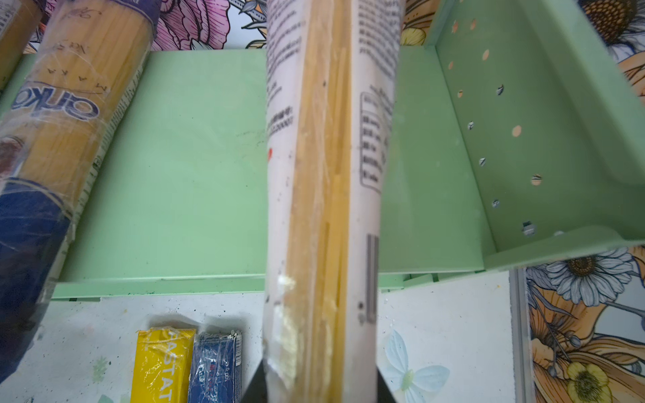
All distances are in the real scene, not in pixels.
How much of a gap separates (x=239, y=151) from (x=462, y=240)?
169mm

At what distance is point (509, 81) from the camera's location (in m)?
0.135

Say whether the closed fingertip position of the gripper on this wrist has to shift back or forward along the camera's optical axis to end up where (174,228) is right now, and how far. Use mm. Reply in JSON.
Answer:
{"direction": "forward", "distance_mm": 59}

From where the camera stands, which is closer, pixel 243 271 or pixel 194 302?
pixel 243 271

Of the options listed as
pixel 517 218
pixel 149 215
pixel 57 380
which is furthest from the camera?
pixel 57 380

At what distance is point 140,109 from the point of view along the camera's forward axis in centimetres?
18.8

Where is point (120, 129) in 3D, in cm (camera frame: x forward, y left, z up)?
(18.1, 15.6, 6.3)

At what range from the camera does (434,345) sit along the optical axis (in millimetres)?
376

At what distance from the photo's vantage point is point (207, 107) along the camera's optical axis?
0.188 meters

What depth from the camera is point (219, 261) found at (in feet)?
0.479

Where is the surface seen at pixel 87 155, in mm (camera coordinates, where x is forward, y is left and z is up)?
(153, 155, 37)

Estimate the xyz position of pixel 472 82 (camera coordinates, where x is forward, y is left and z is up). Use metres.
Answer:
(0.166, -0.115, 0.090)

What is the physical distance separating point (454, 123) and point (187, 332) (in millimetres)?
446

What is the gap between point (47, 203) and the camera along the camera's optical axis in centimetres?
13.3

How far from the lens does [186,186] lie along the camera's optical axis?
16.4cm

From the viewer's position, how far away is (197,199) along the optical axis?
6.31 inches

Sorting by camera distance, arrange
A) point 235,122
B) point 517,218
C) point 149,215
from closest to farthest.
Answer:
1. point 517,218
2. point 149,215
3. point 235,122

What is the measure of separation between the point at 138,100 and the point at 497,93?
27.0cm

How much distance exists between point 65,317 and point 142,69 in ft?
1.458

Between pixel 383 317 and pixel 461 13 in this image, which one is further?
pixel 383 317

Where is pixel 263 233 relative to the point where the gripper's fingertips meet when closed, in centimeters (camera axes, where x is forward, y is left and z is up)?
(5.8, 3.4, 3.7)

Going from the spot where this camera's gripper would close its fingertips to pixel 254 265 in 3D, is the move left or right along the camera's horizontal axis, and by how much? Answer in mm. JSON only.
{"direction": "left", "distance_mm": 39}

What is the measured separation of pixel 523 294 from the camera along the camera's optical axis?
43.7 centimetres

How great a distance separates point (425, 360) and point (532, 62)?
0.395 meters

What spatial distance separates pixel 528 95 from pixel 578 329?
0.433 meters

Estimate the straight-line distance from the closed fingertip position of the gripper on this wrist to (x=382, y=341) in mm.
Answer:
340

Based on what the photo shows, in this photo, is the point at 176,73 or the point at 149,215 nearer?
the point at 149,215
